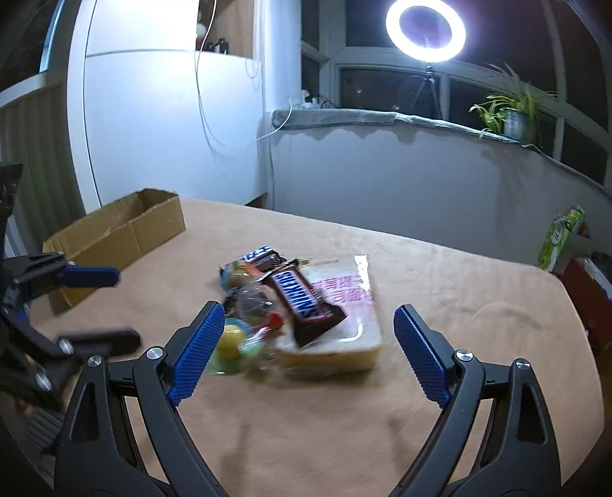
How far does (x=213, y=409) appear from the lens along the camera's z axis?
0.131 metres

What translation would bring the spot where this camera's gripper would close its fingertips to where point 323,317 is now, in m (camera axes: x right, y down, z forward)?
(0.010, 0.018, 0.033)

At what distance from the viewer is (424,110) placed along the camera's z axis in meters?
1.141

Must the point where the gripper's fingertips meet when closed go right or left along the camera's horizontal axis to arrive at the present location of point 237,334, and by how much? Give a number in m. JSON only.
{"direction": "left", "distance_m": 0.054}

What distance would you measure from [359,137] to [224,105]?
16.94 inches

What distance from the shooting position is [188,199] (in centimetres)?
49.8

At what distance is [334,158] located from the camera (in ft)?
2.448

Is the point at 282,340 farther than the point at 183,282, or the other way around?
the point at 183,282

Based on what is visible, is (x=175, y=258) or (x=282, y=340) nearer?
(x=282, y=340)

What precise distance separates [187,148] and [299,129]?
15.26 inches

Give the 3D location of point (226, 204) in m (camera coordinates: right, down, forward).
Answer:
(-0.165, -0.076, 0.460)

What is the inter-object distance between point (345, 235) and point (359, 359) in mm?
221

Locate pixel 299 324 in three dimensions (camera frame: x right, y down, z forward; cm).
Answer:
(-0.5, 5.9, 16.1)

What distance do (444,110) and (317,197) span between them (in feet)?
3.378

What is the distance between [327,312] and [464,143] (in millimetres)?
689

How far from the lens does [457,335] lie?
0.184 meters

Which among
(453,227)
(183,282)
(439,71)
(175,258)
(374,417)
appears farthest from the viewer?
(439,71)

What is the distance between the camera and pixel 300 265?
0.225m

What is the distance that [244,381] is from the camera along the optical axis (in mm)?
156

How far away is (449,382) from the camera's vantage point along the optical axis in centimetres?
5.7

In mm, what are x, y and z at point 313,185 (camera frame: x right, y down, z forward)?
(22, -200, 823)

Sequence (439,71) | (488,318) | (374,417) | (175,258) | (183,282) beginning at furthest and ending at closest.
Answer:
(439,71) > (175,258) > (183,282) > (488,318) > (374,417)

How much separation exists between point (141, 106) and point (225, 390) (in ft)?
1.802

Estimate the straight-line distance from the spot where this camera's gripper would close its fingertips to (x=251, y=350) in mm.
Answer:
66

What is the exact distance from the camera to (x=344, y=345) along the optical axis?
0.156m

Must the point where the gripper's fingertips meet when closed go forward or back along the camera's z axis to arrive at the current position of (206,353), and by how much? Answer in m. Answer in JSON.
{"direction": "back", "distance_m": 0.043}

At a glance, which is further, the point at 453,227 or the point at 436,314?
the point at 453,227
